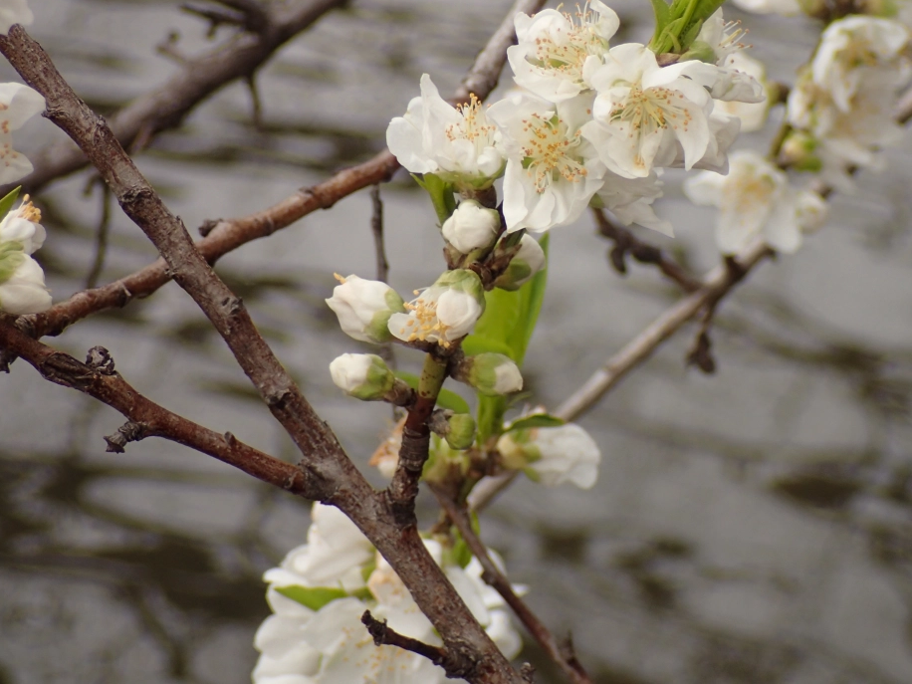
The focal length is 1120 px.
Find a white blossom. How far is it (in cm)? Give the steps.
Location: (754, 205)
Endpoints: (688, 180), (818, 222)
Apparent size = sqrt((818 - 688)**2 + (222 - 180)**2) = 137 px
Physical size ~ 3.2 cm
Depth = focal length * physical size / apparent size = 1120 * 3.2 / 137 = 26.2 cm
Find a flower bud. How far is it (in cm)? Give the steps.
Location: (552, 455)
Endpoints: (498, 445), (597, 462)
Apparent size = sqrt((597 - 498)**2 + (462 - 445)**2) = 100 px
Physical size ~ 1.8 cm
Depth = focal length * physical size / apparent size = 1120 * 1.8 / 100 = 20.2 cm
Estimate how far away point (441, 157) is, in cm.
15.0
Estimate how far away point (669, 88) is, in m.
0.142
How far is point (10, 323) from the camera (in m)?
0.147
